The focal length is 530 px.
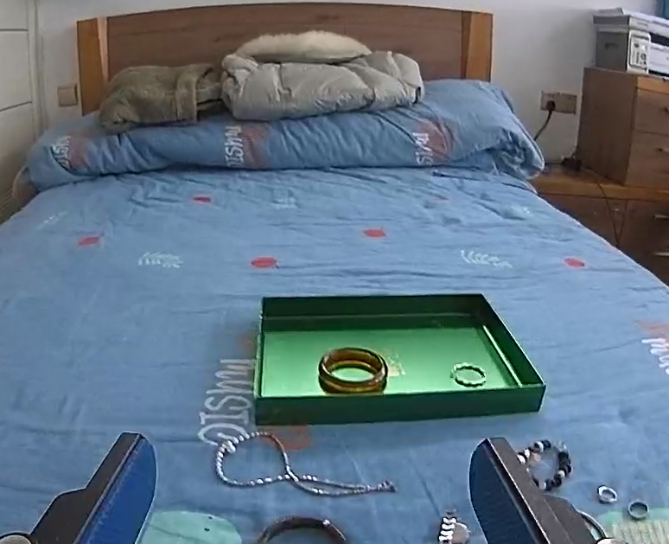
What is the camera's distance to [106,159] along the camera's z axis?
142.7 centimetres

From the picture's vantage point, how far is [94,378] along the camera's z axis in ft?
1.865

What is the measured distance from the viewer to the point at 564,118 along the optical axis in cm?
208.0

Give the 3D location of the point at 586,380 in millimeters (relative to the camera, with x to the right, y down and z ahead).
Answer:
(306, 127, 585)

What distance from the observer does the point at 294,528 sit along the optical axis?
0.397m

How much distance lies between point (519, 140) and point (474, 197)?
0.398 meters

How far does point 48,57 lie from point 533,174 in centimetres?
187.9

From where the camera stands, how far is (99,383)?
0.561 m

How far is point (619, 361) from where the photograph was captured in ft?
2.035

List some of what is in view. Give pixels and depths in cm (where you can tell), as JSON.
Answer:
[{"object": "green tray", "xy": [509, 399], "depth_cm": 52.0}, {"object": "bed", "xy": [474, 247], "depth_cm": 98.5}, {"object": "small ring", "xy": [468, 374]}]

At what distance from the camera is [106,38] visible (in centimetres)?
175.8

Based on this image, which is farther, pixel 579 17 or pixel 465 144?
pixel 579 17

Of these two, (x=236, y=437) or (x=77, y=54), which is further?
(x=77, y=54)

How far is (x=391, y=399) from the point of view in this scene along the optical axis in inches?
19.92

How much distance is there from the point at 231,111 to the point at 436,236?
76.8 centimetres

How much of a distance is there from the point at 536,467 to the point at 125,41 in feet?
6.403

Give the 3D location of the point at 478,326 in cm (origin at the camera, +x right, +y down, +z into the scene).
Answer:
(19.4, 7.2, 69.8)

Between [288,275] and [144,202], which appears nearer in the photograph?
[288,275]
